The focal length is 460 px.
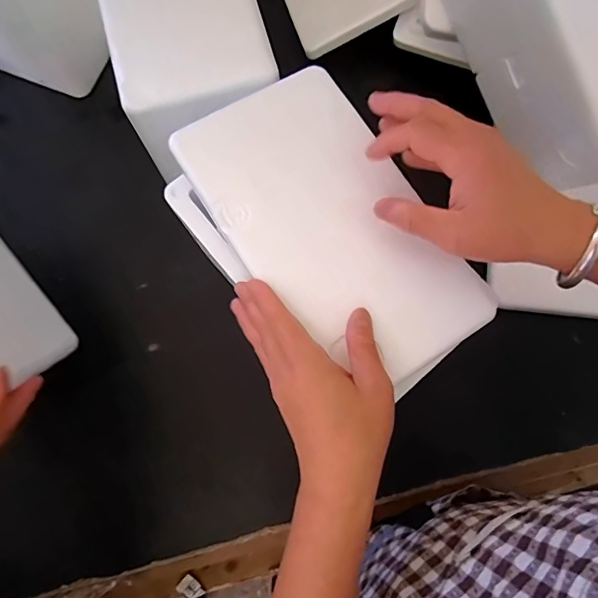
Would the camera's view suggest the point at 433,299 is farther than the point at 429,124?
Yes

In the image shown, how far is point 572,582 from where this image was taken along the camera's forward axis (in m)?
0.19

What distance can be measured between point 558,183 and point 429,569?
0.38m

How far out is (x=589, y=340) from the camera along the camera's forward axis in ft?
1.64

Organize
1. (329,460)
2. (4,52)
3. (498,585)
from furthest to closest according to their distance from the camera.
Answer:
(4,52) → (329,460) → (498,585)

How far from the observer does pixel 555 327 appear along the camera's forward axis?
0.51 metres

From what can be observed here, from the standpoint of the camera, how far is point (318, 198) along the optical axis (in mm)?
364

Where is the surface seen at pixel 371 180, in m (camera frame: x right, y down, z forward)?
(0.059, -0.094, 0.371)

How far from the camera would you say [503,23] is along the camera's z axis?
424 mm

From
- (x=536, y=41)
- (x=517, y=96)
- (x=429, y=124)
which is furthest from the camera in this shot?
(x=517, y=96)

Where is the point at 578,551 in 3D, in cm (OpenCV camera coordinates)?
(12.9, 11.6, 20.2)

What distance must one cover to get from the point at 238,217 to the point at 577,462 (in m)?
0.43

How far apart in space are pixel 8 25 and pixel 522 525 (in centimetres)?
63.9

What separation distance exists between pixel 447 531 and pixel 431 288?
0.19 metres

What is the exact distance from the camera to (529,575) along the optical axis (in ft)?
0.73

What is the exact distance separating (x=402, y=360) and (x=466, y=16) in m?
0.36

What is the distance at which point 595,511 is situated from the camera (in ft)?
0.74

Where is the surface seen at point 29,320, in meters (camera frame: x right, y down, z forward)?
(-0.232, 0.019, 0.415)

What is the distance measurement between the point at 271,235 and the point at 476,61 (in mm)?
314

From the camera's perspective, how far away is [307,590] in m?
0.26

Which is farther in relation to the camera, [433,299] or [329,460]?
[433,299]

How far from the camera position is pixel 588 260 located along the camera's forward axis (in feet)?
0.97

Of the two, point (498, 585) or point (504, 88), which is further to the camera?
point (504, 88)
